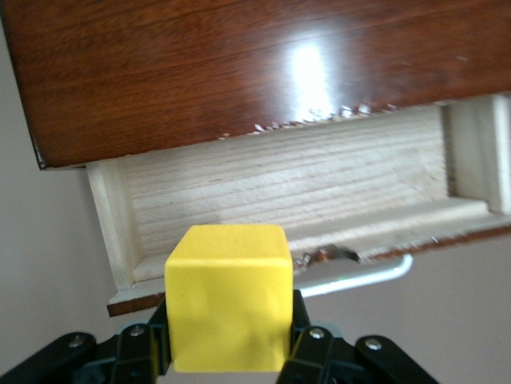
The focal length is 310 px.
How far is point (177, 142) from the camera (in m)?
0.189
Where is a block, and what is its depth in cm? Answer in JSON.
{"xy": [229, 297], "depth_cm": 11.9}
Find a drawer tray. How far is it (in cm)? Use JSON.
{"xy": [303, 192], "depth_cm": 28.6}
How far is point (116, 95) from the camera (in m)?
0.185
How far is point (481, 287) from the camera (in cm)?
35.7
